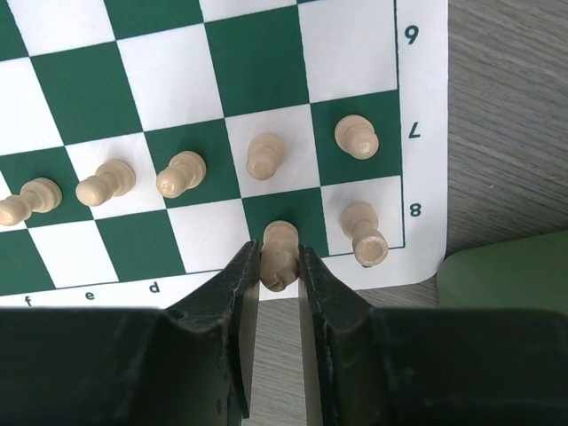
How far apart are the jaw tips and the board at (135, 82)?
Close to 9.4 centimeters.

